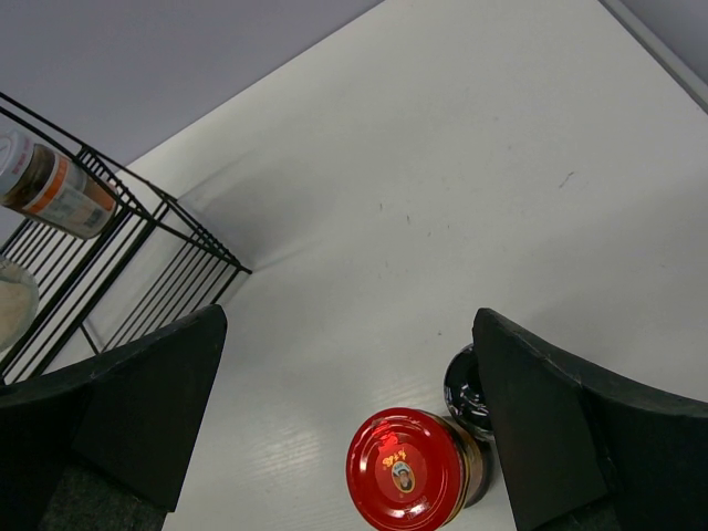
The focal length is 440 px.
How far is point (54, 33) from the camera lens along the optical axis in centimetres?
49.9

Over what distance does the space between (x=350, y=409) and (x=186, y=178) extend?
40.2 cm

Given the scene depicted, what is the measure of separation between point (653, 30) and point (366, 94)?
11.86 inches

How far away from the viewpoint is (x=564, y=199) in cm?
38.3

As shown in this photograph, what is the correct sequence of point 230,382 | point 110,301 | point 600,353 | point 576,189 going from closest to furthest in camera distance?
point 600,353, point 576,189, point 230,382, point 110,301

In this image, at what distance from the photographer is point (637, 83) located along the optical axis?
0.392m

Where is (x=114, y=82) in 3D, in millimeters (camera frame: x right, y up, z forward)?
(-327, 239, 567)

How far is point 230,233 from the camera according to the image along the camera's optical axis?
53.2 centimetres

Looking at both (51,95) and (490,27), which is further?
(51,95)

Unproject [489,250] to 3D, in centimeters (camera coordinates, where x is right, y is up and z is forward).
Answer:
(11.4, 1.2, 39.4)

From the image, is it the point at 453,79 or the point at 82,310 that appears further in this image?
the point at 82,310

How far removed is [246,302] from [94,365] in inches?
15.79

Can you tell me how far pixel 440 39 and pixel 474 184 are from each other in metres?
0.202

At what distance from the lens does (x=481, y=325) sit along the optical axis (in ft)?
0.455

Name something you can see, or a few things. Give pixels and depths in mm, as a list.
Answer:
- black-lidded jar [465,387]: 256 mm

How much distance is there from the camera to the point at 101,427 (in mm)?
83

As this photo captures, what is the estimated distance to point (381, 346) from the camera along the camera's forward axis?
0.405 metres

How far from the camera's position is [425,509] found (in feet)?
0.729
